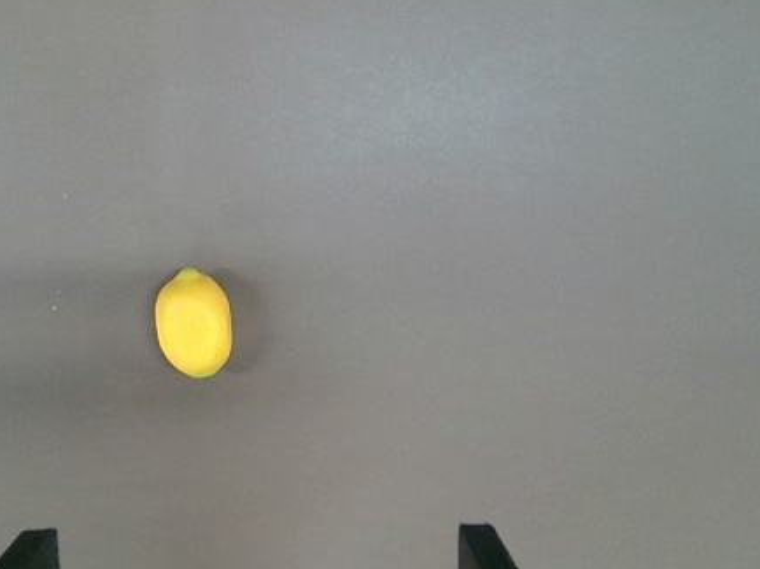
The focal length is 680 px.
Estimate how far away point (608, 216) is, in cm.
57.4
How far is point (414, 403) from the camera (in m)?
0.606
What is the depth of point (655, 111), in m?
0.558
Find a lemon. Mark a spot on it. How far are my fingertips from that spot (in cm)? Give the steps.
Where the fingertips would meet: pixel (259, 538), depth ≈ 16.4 cm
Lemon: pixel (191, 305), depth ≈ 53.4 cm
Forward = object depth - fingertip depth = 53.4 - 16.4 = 37.0 cm
Right of the fingertips ≈ -7.7 cm
Down from the fingertips ≈ -4.9 cm
Distance = √(forward² + right² + down²) = √(37.0² + (-7.7)² + (-4.9)²) = 38.1 cm
